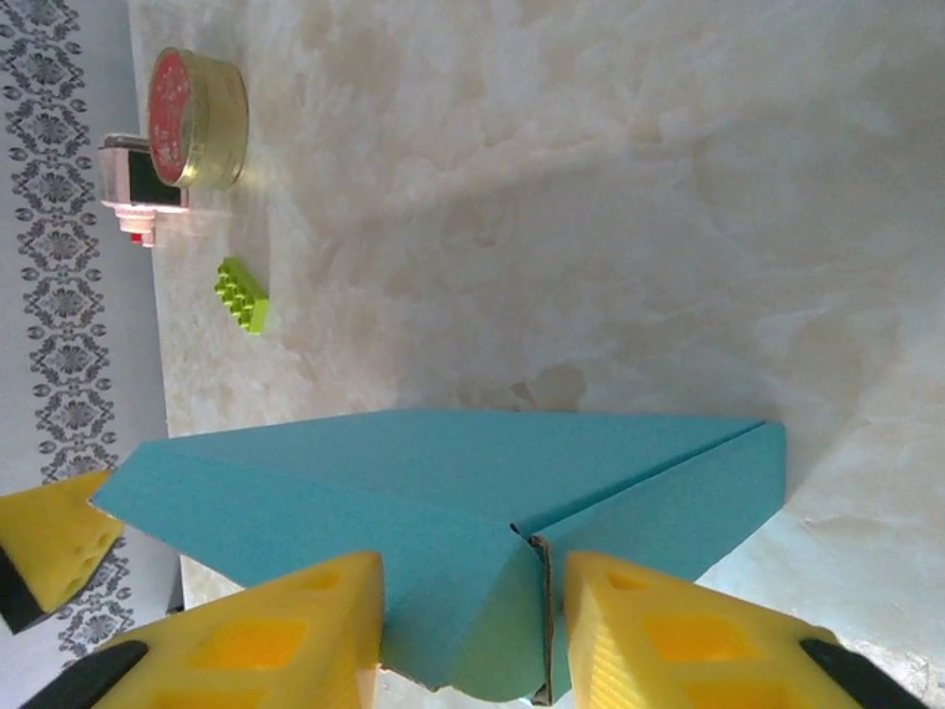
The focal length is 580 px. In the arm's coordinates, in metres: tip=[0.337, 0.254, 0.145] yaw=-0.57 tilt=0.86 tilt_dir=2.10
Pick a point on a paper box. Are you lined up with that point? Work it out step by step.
Paper box: pixel (474, 502)
Where the gripper would land if lowered vertically: (490, 574)
Offset right in the image ≈ -0.017 m
Offset up in the image ≈ 0.006 m
Image right, in the arm's axes = (cos(yaw), sin(yaw)) = (cos(-0.57), sin(-0.57)) = (0.842, -0.540)
Image up, in the arm's axes = (-sin(yaw), cos(yaw)) = (0.540, 0.842)
Move = offset right * image right + offset up * image up = -0.017 * (0.842, -0.540) + 0.006 * (0.540, 0.842) = (-0.011, 0.014) m
Goal = tip + move = (0.337, 0.254) + (-0.011, 0.014) = (0.326, 0.268) m
Distance to move = sqrt((-0.011)^2 + 0.014^2) = 0.018 m
Lined up (within 0.02 m)? 0.018 < 0.02, so yes
